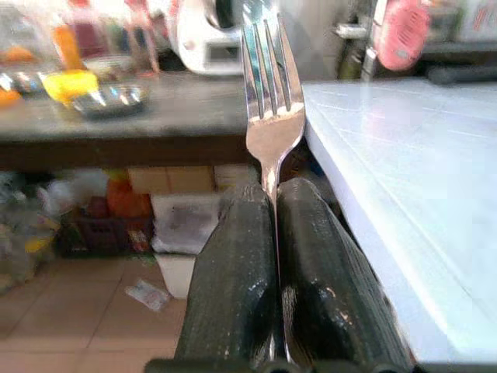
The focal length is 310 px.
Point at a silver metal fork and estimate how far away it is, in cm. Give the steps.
Position in the image: (276, 116)
Edges: (247, 117), (305, 115)
Span in pixels = sqrt((305 - 247)^2 + (117 - 115)^2) = 58 px
Real span: about 2.3 cm
Depth = focal length * real span / span in pixels = 310 * 2.3 / 58 = 12.3 cm
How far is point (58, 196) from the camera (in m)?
1.172
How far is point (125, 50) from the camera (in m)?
1.072
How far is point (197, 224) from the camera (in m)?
1.014
